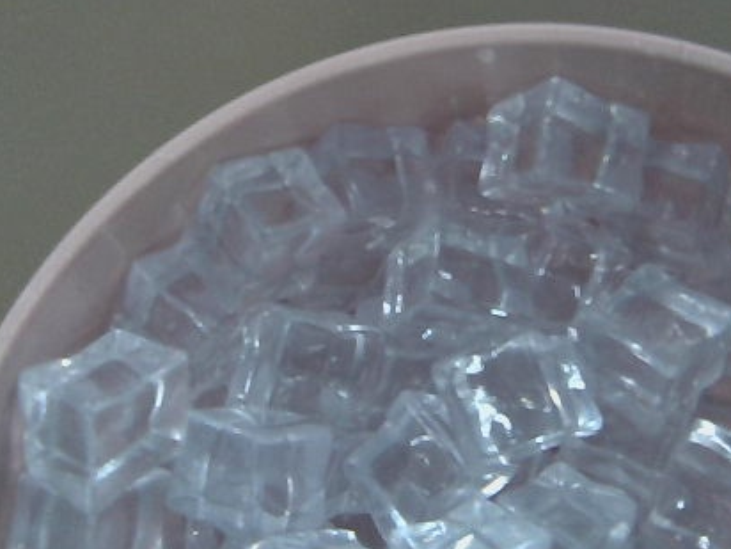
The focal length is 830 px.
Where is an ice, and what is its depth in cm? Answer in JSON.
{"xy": [103, 407], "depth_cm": 14.9}
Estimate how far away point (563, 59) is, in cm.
15.3
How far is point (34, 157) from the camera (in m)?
0.242
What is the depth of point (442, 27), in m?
0.238
